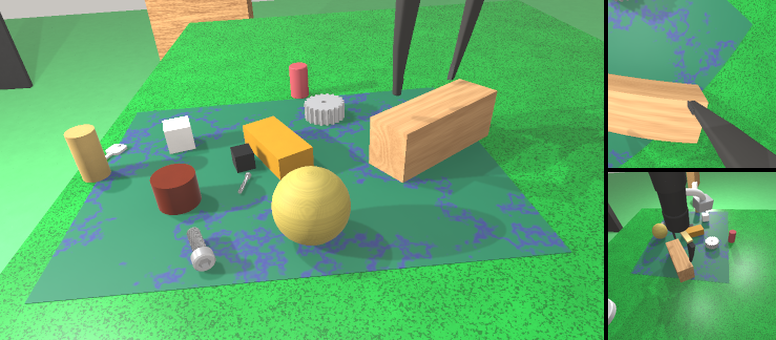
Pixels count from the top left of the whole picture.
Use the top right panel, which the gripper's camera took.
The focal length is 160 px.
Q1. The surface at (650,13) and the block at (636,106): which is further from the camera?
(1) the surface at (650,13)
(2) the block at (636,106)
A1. 1

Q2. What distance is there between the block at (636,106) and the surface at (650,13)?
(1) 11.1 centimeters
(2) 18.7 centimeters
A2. 1

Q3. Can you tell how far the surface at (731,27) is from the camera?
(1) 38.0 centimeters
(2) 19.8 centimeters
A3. 2

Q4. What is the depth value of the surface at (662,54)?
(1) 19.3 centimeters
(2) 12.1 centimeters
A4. 1

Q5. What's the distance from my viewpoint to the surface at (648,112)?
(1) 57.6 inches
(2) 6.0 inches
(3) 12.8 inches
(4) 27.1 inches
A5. 2

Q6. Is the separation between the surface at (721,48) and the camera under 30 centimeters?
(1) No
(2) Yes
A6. 2

